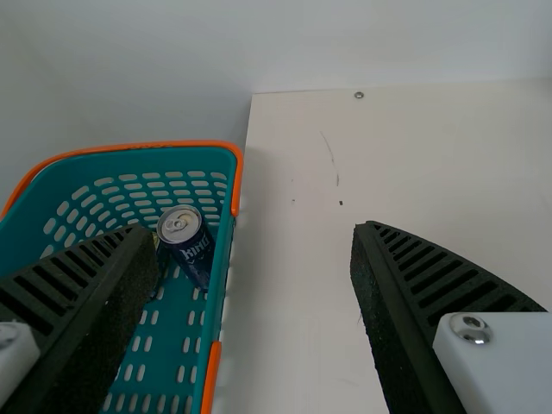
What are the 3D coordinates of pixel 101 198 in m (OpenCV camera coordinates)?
(-0.261, -0.005, 0.500)

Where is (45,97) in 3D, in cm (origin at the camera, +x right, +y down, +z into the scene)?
(-37.0, -16.8, 53.4)

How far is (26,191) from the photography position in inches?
15.74

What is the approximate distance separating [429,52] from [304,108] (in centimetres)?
19.5

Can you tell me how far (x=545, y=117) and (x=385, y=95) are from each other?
21.5 cm

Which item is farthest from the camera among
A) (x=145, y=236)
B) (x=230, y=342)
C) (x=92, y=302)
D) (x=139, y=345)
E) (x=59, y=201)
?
(x=139, y=345)

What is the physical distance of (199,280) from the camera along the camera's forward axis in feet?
1.53

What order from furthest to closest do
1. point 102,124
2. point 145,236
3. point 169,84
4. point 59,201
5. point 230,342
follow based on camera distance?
point 102,124, point 169,84, point 59,201, point 230,342, point 145,236

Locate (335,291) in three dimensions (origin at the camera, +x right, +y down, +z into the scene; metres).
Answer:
(0.061, 0.093, 0.347)

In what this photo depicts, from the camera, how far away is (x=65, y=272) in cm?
8.9

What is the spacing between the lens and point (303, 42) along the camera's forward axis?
1.583 feet

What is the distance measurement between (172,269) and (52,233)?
179 millimetres

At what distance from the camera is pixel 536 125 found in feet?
1.47

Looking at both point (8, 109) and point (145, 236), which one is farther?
point (8, 109)

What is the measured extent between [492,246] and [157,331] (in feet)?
1.46

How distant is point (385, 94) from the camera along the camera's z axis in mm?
516

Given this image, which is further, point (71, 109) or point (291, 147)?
point (71, 109)

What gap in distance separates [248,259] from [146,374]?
0.23 metres

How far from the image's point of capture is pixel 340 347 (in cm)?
31.6

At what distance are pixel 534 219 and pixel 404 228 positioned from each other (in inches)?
5.59

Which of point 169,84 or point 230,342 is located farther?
point 169,84

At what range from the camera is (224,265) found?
34.0 centimetres

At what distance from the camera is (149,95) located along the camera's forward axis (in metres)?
0.57
